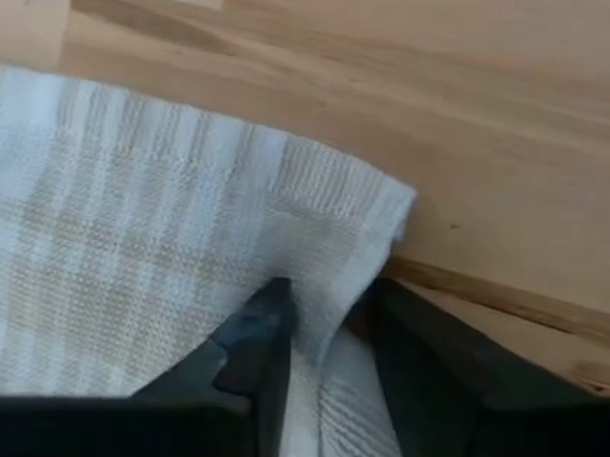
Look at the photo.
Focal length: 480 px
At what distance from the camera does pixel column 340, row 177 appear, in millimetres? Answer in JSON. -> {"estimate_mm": 110}
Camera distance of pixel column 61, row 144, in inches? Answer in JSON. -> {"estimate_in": 4.6}
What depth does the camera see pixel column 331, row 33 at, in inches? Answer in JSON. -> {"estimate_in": 4.4}
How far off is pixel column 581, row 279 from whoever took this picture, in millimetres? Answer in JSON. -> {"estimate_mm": 110}
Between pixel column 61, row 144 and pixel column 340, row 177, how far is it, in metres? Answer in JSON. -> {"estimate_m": 0.070}
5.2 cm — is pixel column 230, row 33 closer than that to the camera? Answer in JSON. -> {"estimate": false}
